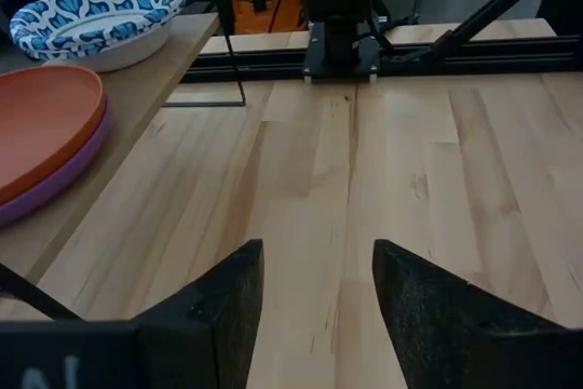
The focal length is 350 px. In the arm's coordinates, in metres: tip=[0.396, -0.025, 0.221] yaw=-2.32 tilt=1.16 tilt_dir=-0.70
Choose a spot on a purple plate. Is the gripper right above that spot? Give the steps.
Purple plate: pixel (26, 200)
Spot straight below the gripper: below the image
Error right in the image ≈ -0.197 m
Error up in the image ≈ 0.100 m
Image right, in the arm's axes = (cos(yaw), sin(yaw)) = (cos(-2.32), sin(-2.32)) = (-0.681, -0.732)
Image up, in the arm's axes = (-sin(yaw), cos(yaw)) = (0.732, -0.681)
Move = error right × image right + error up × image up = -0.197 × (-0.681, -0.732) + 0.100 × (0.732, -0.681) = (0.207, 0.076) m
New position = tip + move = (0.396, -0.025) + (0.207, 0.076) = (0.603, 0.051) m
Distance to move = √(0.207² + 0.076²) = 0.221 m
Lined up (within 0.02 m)? 0.221 ≥ 0.02, so no
